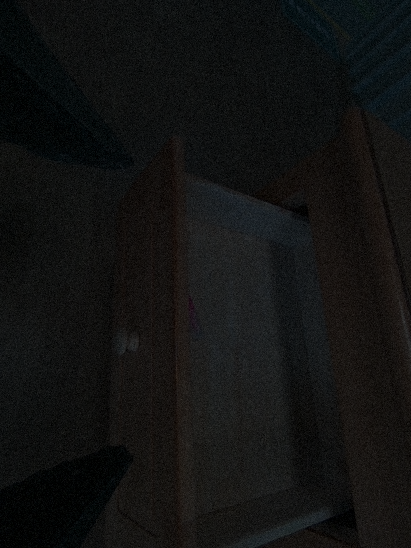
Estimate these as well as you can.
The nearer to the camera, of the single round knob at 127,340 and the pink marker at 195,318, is the single round knob.
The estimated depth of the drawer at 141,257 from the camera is 34.2 centimeters.
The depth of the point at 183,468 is 23.6 centimeters.
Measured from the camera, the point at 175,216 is 29.3 centimeters away.
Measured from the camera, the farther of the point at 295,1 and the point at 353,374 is the point at 295,1.
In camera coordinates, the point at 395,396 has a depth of 28.9 centimeters.
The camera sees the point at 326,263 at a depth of 37.2 centimeters.
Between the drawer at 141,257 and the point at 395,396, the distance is 26.2 centimeters.
